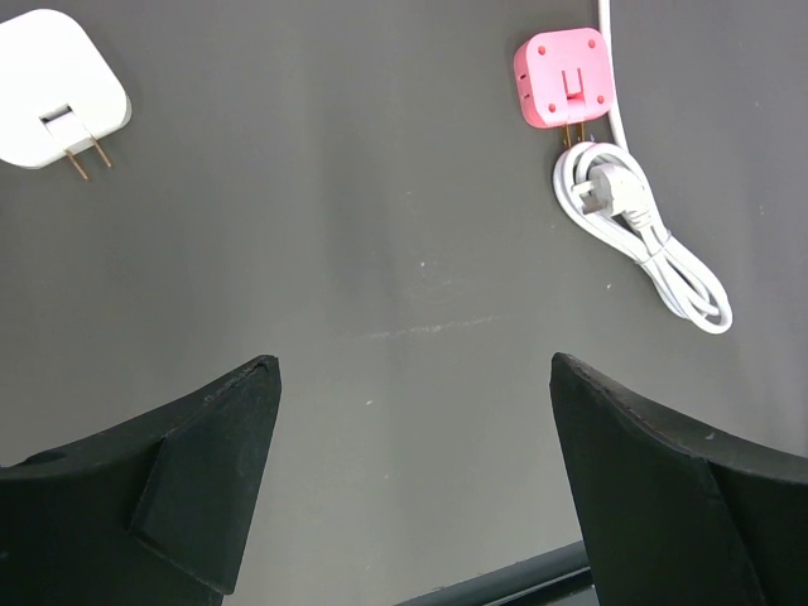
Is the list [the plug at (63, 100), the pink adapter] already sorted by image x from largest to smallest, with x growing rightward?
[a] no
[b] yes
[a]
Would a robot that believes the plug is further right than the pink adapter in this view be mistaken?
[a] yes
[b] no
[a]
